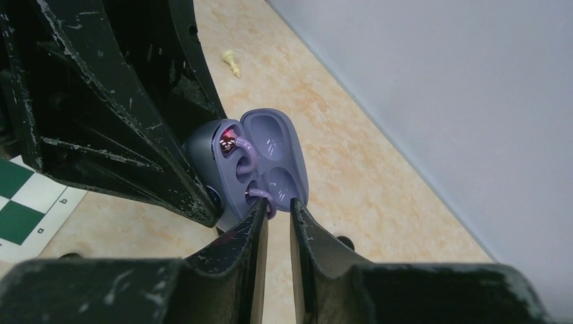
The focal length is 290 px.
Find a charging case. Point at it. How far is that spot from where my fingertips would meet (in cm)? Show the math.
Where the fingertips would meet: at (278, 204), depth ≈ 14.9 cm
Charging case: at (265, 126), depth ≈ 14.0 cm
Ahead = object depth - fingertip depth = 14.0 - 14.9 = -0.9 cm
Right of the fingertips ≈ -0.6 cm
Down from the fingertips ≈ -3.8 cm
Straight-line distance = sqrt(ahead^2 + right^2 + down^2) = sqrt((-0.9)^2 + (-0.6)^2 + (-3.8)^2) = 4.0 cm
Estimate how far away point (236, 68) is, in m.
0.511
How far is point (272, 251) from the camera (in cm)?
42.0
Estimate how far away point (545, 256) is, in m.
0.573
